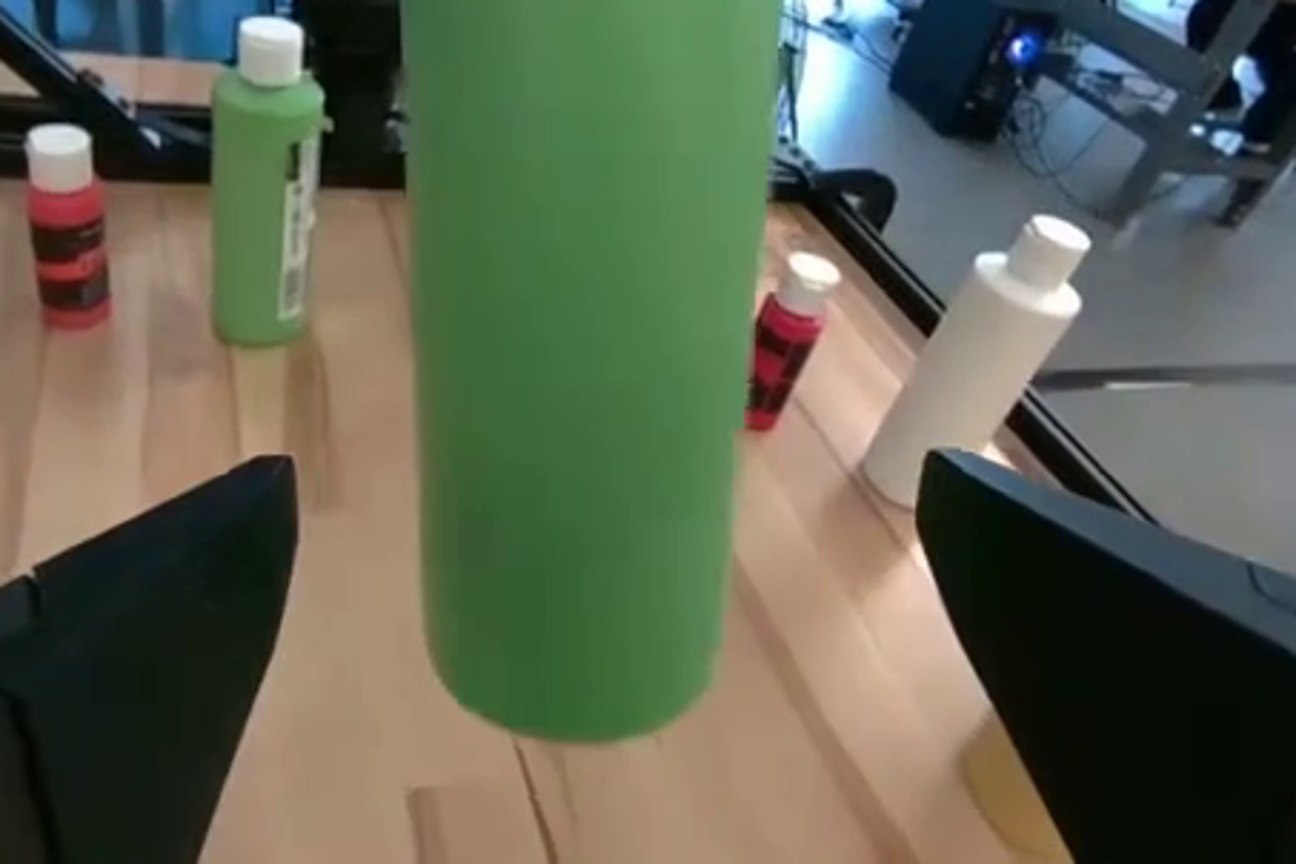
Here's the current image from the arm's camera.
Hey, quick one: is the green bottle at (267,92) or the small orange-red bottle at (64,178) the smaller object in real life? The small orange-red bottle
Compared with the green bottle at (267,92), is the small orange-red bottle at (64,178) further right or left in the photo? Left
